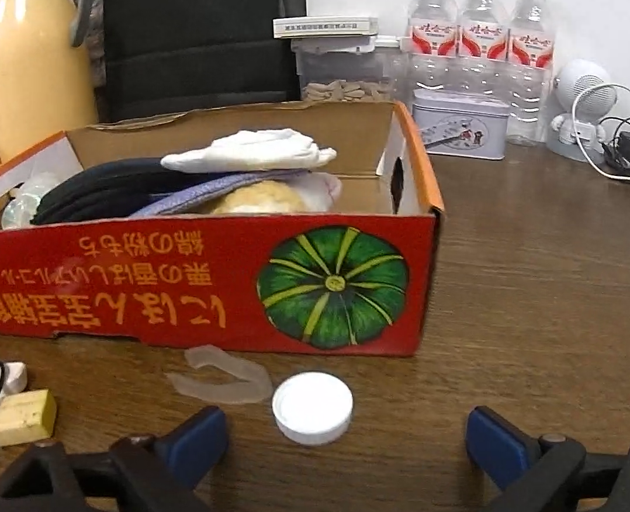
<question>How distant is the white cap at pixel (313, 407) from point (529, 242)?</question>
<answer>Best guess: 20.8 centimeters.</answer>
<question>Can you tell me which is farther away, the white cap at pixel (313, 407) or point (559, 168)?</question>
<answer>The farther one is point (559, 168).</answer>
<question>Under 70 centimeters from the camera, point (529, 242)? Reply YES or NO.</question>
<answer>YES</answer>
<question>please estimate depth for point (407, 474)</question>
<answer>I'd say 13.7 centimeters.</answer>
